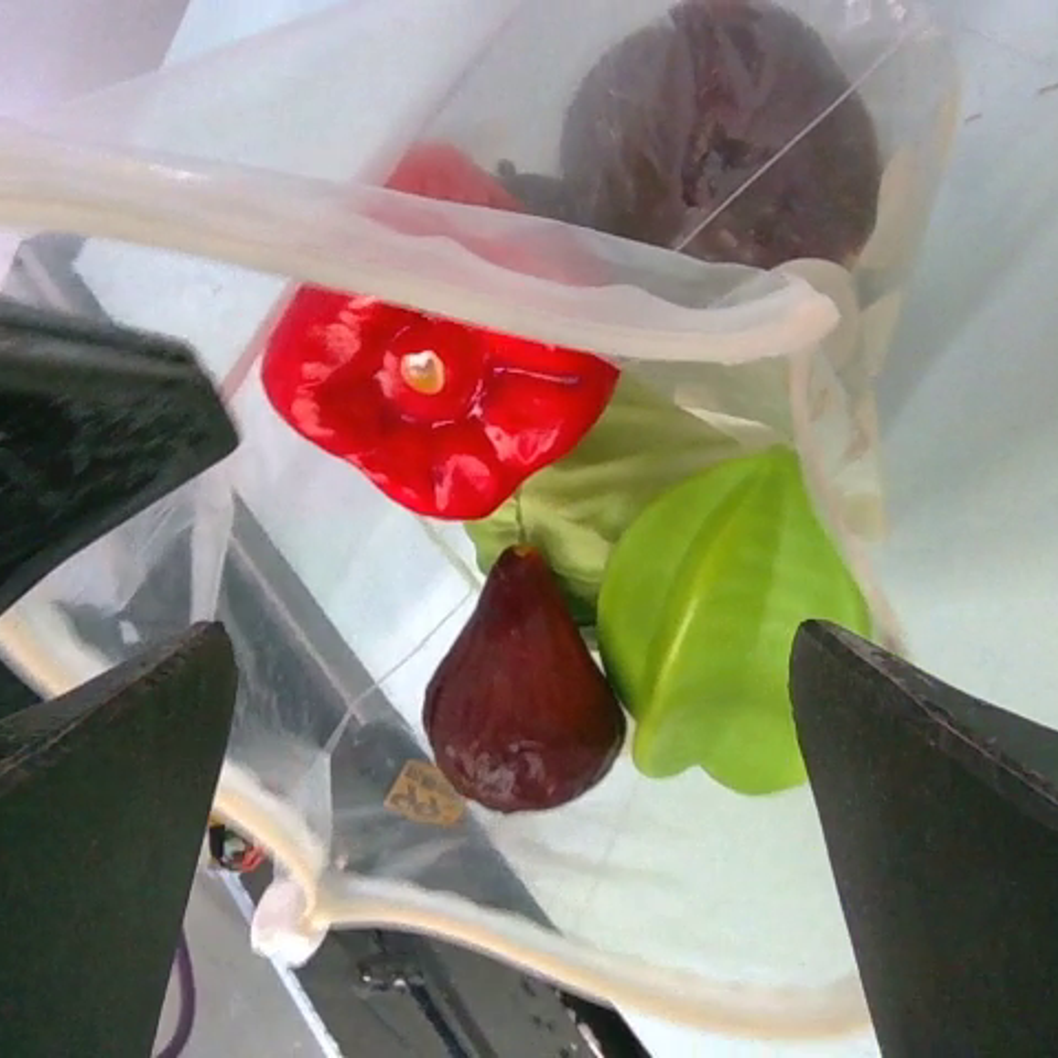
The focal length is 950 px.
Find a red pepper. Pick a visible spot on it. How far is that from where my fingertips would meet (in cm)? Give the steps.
Where the fingertips would meet: pixel (511, 642), depth: about 14.9 cm
Red pepper: pixel (446, 402), depth: about 20.0 cm
Forward = object depth - fingertip depth = 20.0 - 14.9 = 5.1 cm
Right of the fingertips: about -1.4 cm
Down from the fingertips: about -4.5 cm
Straight-line distance = sqrt(forward^2 + right^2 + down^2) = sqrt(5.1^2 + (-1.4)^2 + (-4.5)^2) = 6.9 cm
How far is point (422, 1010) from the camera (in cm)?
38.6
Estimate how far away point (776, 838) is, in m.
0.302
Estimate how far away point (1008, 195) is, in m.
0.260
